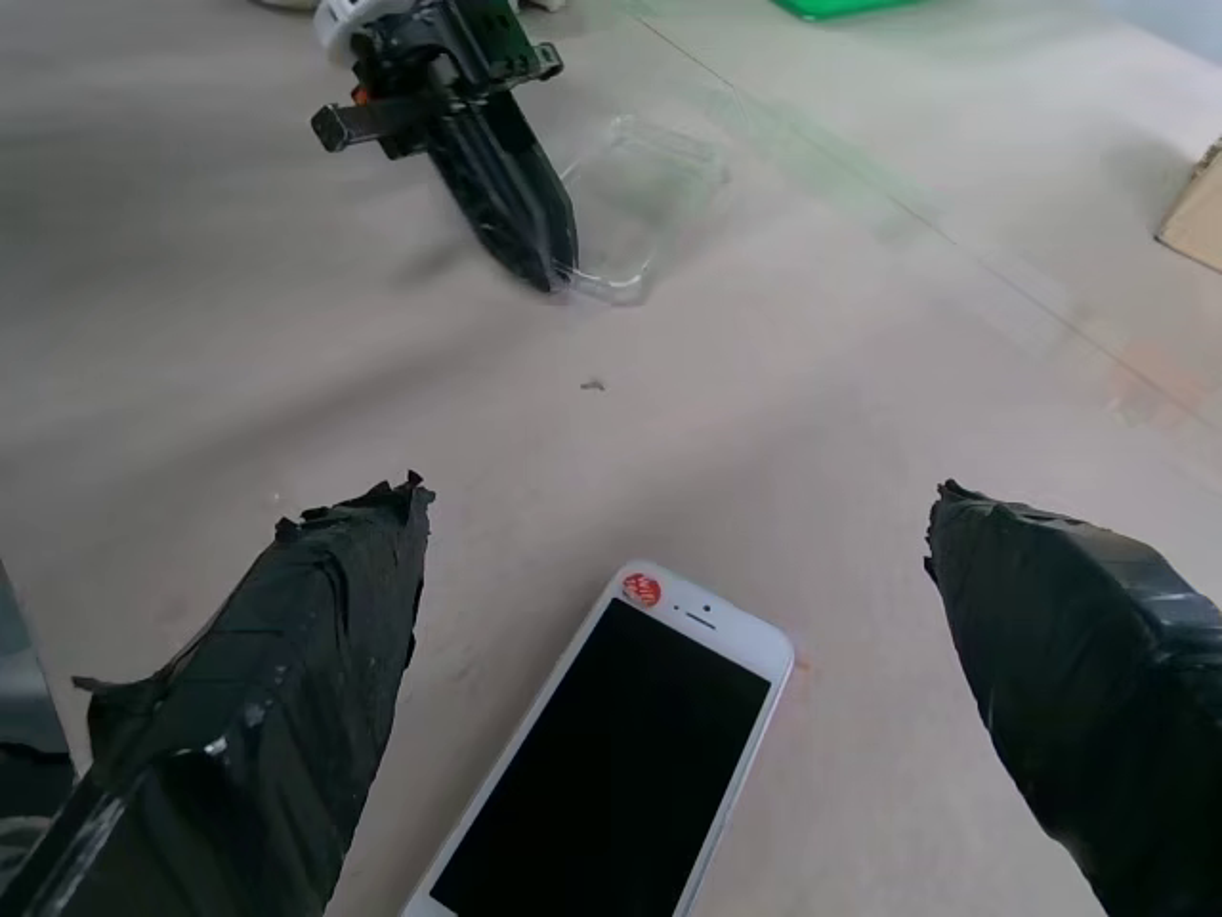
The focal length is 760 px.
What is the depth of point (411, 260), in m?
0.289
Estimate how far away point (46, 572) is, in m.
0.190
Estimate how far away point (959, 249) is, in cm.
35.0
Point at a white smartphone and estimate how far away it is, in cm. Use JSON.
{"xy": [621, 765], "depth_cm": 18.8}
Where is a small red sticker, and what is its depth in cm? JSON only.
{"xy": [642, 587], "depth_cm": 21.9}
